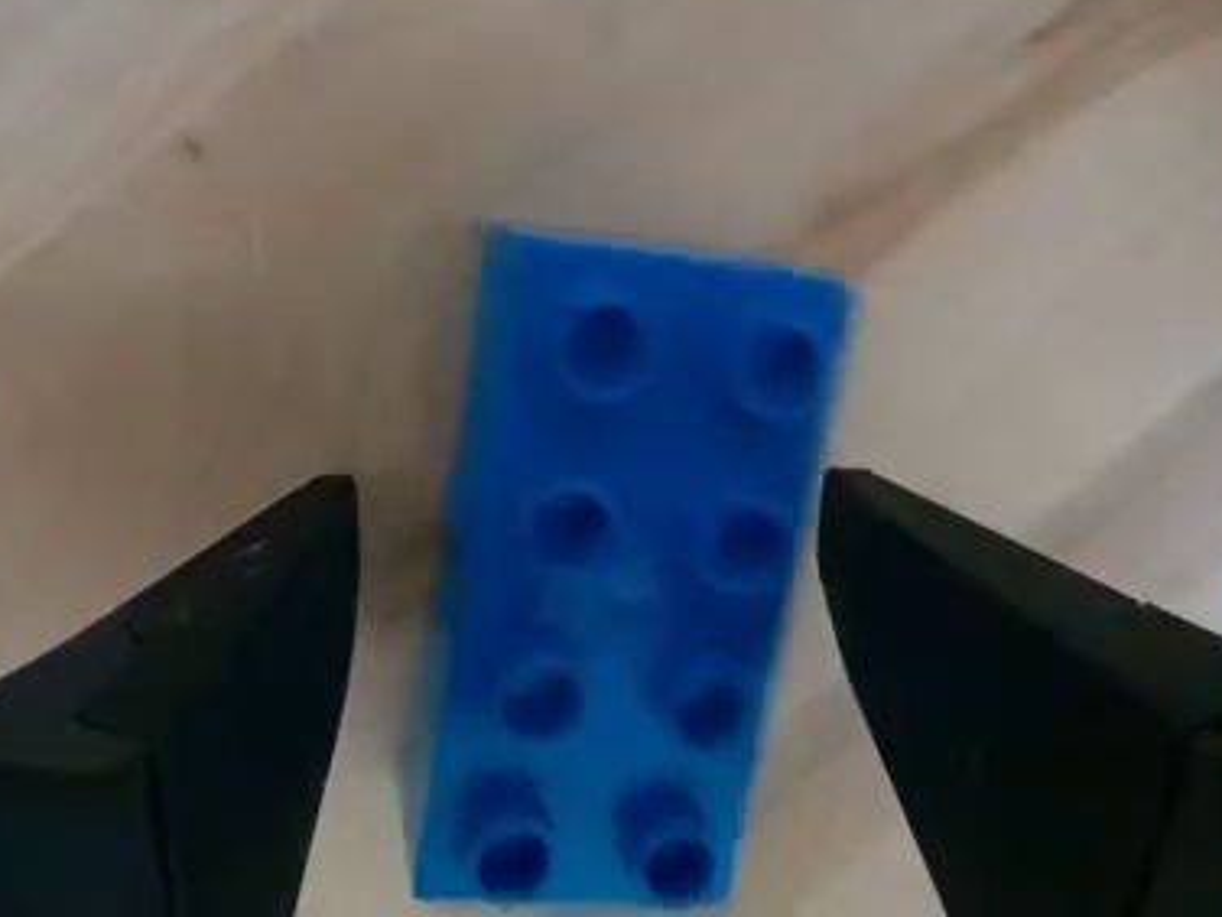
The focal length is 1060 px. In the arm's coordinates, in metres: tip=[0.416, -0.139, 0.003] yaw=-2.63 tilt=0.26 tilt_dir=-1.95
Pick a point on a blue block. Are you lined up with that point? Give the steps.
Blue block: at (658, 352)
Spot straight below the gripper: (587, 526)
Error right in the picture ≈ 0.001 m
Error up in the picture ≈ 0.021 m
Picture right, in the arm's axes = (cos(yaw), sin(yaw)) = (cos(-2.63), sin(-2.63)) = (-0.872, -0.490)
Picture up, in the arm's axes = (-sin(yaw), cos(yaw)) = (0.490, -0.872)
Move = error right * picture right + error up * picture up = 0.001 * (-0.872, -0.490) + 0.021 * (0.490, -0.872) = (0.009, -0.019) m
New position = tip + move = (0.416, -0.139) + (0.009, -0.019) = (0.425, -0.158) m
Length of the move = sqrt(0.009^2 + (-0.019)^2) = 0.021 m
Lined up (within 0.02 m)? 0.021 >= 0.02, so no
